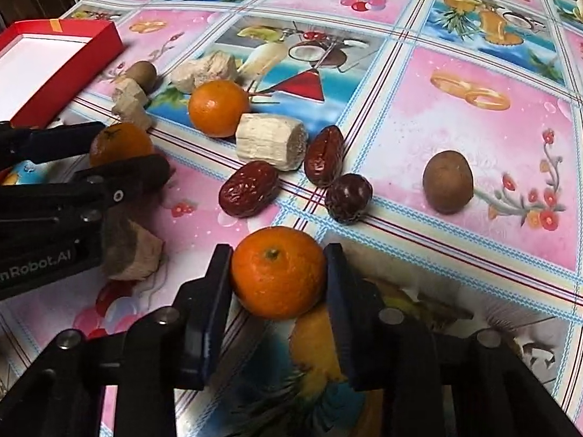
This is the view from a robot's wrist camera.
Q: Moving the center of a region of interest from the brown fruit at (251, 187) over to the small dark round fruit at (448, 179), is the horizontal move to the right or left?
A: right
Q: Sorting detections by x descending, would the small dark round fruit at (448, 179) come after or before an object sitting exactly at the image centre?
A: before
